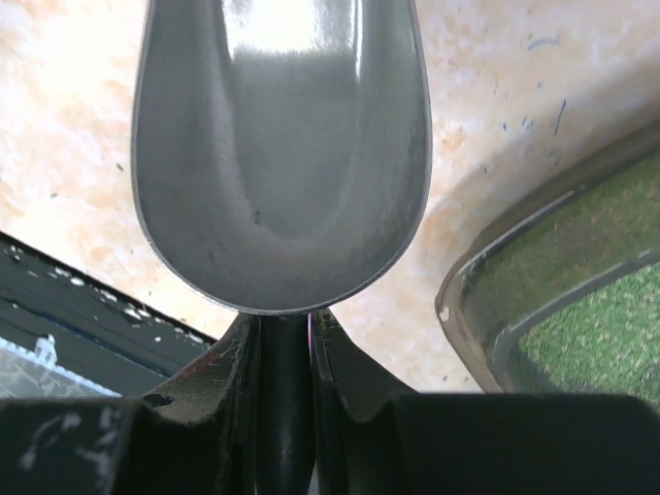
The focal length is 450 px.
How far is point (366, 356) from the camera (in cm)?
9.7
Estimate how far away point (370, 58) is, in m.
0.144
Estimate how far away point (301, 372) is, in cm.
11.6
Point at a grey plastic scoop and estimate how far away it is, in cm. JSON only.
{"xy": [283, 113], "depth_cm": 15.0}
